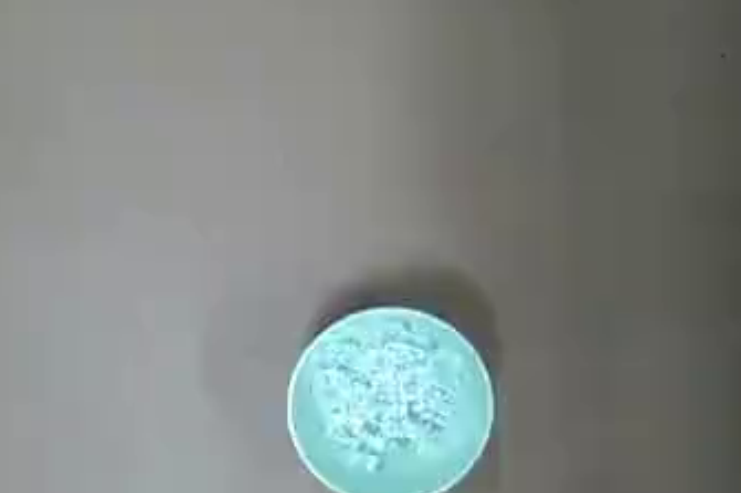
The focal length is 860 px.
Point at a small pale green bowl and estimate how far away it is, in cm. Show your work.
Position in the image: (412, 474)
Opposite edges: (288, 406), (494, 406)
Size in the image = 494 − 288 = 206 px
Physical size ≈ 13.6 cm
Distance = focal length × physical size ÷ size in the image = 860 × 13.6 ÷ 206 = 56.8 cm
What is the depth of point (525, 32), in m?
0.573
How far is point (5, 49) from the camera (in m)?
0.589
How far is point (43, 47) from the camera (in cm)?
58.7
